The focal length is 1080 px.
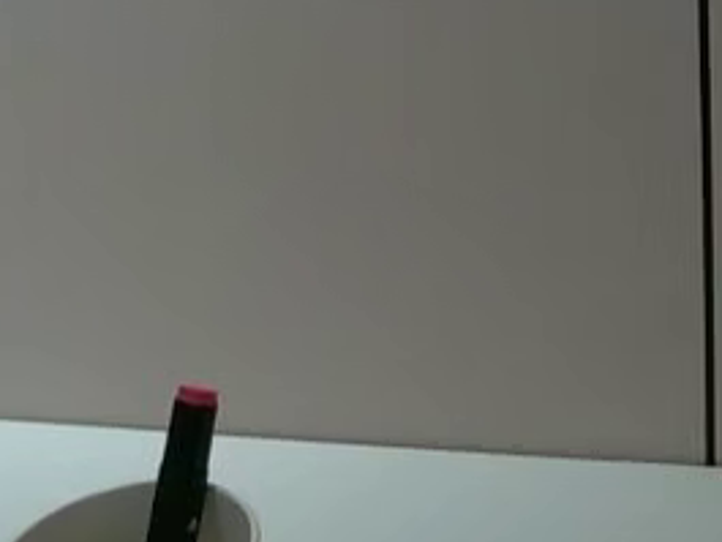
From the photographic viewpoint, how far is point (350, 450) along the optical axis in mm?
615

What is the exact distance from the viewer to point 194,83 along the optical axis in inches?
21.85

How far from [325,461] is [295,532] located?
6.3 centimetres

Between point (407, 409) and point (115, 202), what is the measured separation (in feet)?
0.657

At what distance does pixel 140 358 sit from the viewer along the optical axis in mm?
644

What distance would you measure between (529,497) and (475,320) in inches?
3.76

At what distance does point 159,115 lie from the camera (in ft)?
1.869

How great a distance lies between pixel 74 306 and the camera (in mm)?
642

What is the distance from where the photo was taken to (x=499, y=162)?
1.712ft

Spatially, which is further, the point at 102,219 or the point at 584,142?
the point at 102,219

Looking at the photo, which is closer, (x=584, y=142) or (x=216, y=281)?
(x=584, y=142)

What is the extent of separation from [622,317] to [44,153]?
327 mm

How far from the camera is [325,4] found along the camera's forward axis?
0.515 meters

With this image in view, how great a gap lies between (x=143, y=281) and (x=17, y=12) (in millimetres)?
163

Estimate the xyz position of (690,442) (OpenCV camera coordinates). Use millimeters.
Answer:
(170, 89, 553)

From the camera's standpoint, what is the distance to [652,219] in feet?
1.673

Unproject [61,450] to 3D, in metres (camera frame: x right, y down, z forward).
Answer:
(-0.183, 0.110, 0.653)

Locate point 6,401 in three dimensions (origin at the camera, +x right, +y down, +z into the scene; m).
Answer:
(-0.230, 0.085, 0.692)

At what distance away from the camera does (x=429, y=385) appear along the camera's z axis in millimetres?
588

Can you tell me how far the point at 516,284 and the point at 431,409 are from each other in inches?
3.69
